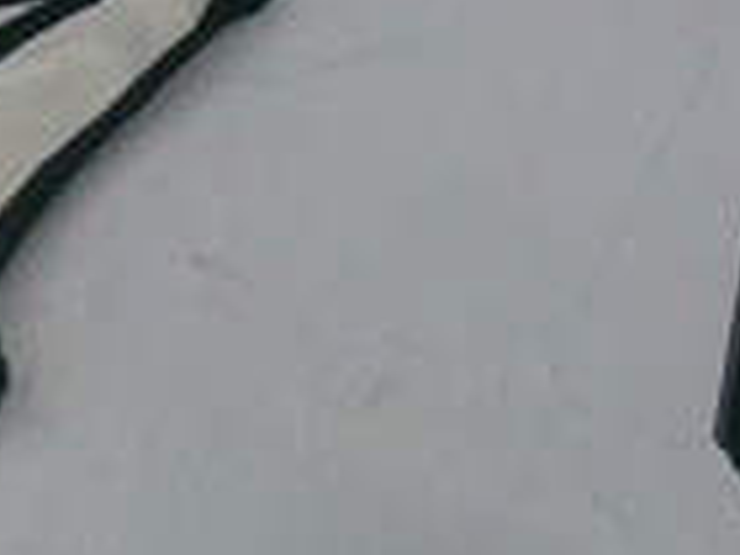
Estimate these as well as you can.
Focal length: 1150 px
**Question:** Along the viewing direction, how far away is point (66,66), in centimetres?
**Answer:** 26.3

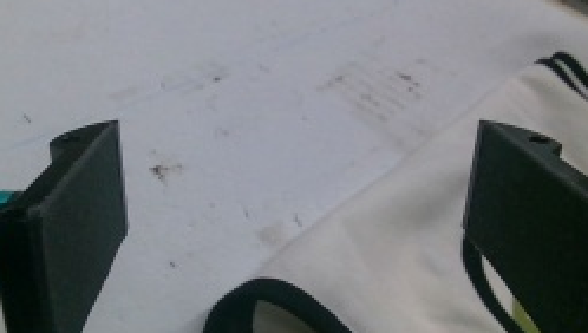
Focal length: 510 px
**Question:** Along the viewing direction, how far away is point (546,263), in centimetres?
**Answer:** 8.8

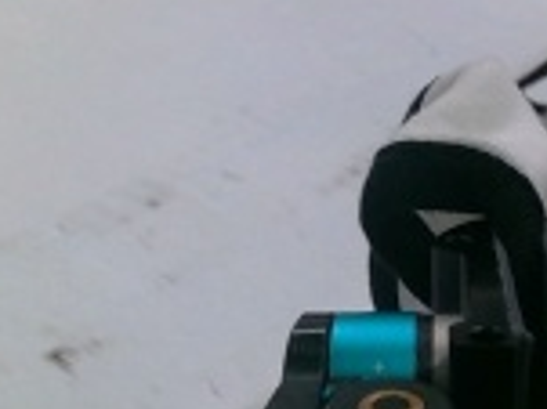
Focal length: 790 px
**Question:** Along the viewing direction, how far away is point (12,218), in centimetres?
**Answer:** 25.7

